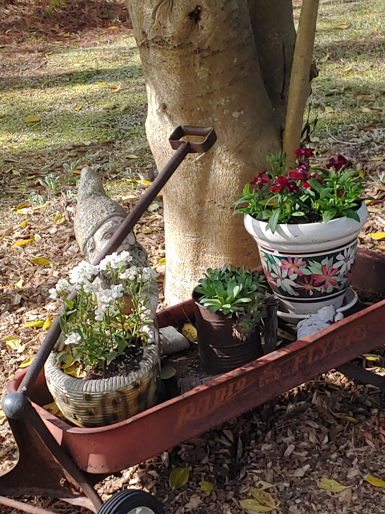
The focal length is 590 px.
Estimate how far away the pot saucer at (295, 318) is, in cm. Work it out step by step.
Endpoints: (279, 317), (357, 293)
True size ≈ 34.1 cm
Size in pixels = √((357 - 279)² + (317 - 293)²) = 82 px
Distance = focal length × true size / size in pixels = 590 × 34.1 / 82 = 245.4 cm
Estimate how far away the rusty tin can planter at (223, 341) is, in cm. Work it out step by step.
Endpoints: (194, 289), (262, 355)
True size ≈ 35.3 cm
Size in pixels = √((262 - 194)² + (355 - 289)²) = 95 px
Distance = focal length × true size / size in pixels = 590 × 35.3 / 95 = 219.2 cm
